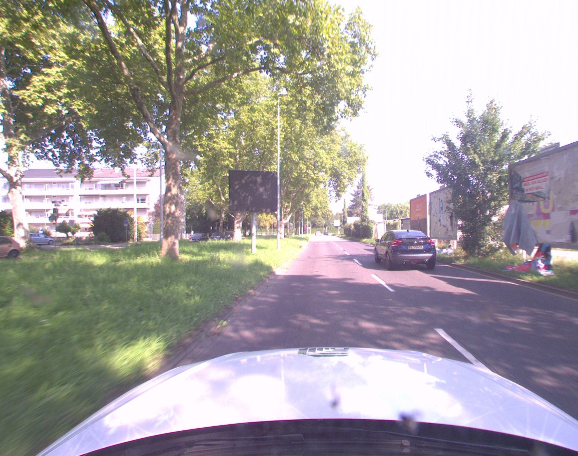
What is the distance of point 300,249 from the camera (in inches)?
960

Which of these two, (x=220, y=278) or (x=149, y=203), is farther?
(x=149, y=203)

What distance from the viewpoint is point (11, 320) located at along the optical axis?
435 cm

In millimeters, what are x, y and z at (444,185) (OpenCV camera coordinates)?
(8301, -2215, 15834)

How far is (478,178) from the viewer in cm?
1041

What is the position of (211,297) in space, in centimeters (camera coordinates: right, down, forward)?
(-141, 128, 600)

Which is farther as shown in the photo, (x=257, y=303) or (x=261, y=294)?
(x=261, y=294)

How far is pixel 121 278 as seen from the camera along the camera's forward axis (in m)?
7.18

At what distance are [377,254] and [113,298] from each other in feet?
35.9

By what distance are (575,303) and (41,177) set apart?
84.6 m

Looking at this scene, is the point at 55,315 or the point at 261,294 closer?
the point at 55,315

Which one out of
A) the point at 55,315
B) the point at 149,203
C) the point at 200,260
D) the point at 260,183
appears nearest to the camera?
the point at 55,315

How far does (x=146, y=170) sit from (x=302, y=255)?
47.6 feet

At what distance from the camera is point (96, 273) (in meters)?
7.93

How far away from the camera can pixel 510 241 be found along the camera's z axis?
376 inches

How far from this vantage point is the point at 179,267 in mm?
8649

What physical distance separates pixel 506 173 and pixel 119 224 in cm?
4285

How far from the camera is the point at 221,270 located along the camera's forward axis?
8452mm

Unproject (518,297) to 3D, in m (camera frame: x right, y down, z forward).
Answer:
(4.72, 1.42, 5.95)

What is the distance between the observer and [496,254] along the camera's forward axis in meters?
11.1

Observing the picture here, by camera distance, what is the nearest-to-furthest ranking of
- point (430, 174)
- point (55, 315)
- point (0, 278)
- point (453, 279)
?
point (55, 315), point (0, 278), point (453, 279), point (430, 174)

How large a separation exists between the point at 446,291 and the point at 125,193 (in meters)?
70.0

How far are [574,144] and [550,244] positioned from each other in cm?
275
